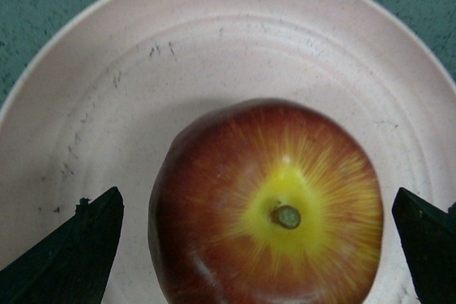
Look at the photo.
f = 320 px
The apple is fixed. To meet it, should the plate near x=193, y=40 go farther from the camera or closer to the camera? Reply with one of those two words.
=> closer
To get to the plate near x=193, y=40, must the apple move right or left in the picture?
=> left
